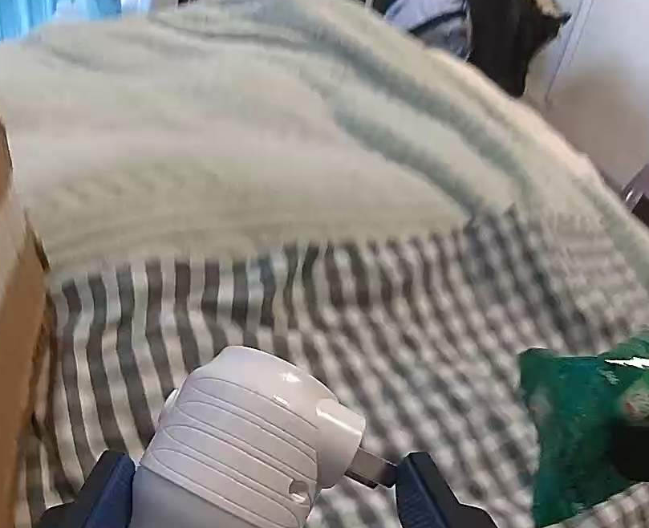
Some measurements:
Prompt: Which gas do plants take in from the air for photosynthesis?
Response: Carbon dioxide

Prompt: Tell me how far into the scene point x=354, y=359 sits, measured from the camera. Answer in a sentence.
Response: The camera's distance to point x=354, y=359 comes out to 31.1 cm.

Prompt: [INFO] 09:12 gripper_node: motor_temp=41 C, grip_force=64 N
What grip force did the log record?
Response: 64 N

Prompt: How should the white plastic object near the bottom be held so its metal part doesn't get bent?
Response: By its plastic body

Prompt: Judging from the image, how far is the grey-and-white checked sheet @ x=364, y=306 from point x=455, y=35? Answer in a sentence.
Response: The distance of the grey-and-white checked sheet @ x=364, y=306 from point x=455, y=35 is about 167.9 cm.

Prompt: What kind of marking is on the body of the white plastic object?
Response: It has a series of thin curved lines running across it.

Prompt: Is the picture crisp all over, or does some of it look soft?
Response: Some of it looks soft, especially the background.

